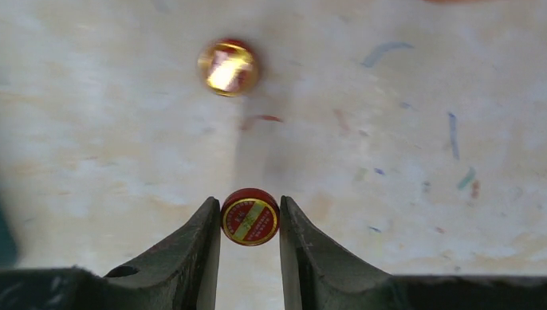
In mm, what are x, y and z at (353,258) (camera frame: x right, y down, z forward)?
(20, 25, 85)

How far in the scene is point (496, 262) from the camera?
0.194 meters

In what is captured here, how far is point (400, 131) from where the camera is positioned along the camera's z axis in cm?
17.1

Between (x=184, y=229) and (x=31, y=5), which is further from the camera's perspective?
(x=31, y=5)

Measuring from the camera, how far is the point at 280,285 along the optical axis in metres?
0.204

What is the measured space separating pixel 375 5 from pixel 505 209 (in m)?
0.125

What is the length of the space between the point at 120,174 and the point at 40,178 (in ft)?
0.154

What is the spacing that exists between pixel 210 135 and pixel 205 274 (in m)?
0.098

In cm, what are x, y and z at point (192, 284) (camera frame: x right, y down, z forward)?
(-1.7, 2.7, 7.0)

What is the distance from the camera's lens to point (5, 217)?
0.633 ft

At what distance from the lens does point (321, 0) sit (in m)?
0.153

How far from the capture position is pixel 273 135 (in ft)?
0.570

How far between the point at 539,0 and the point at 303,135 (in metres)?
0.116

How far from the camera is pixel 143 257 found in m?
0.083

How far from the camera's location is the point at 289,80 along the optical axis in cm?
16.4

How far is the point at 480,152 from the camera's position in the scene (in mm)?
173

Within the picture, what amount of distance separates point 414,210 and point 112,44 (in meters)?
0.174

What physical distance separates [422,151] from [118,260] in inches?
7.14

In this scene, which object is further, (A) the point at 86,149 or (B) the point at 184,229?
(A) the point at 86,149

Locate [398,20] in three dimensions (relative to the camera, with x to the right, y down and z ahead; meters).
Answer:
(0.055, -0.060, 0.154)
